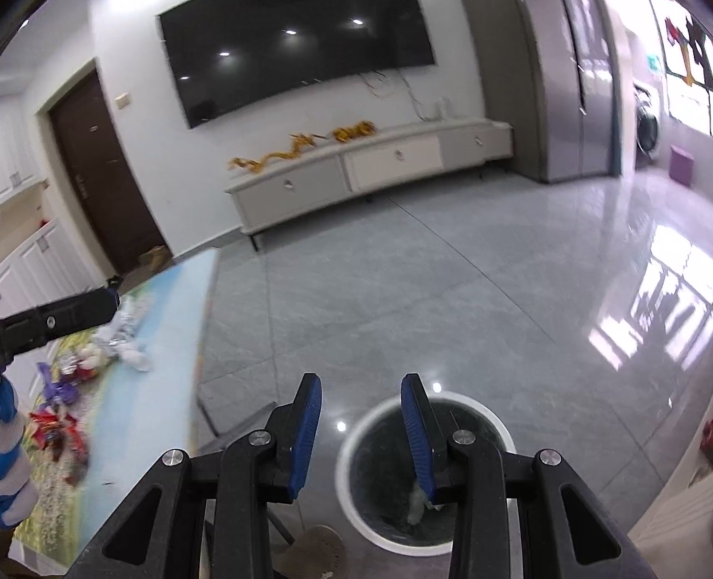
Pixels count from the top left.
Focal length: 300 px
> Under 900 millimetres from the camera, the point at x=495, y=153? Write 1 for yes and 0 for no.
0
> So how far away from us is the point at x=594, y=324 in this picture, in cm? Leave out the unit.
71.9
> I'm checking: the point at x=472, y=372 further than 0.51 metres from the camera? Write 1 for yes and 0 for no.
1
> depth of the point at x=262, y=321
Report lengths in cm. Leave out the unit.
110.6
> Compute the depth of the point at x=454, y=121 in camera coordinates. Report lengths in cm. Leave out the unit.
164.5
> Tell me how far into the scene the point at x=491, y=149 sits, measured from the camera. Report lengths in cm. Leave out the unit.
165.2
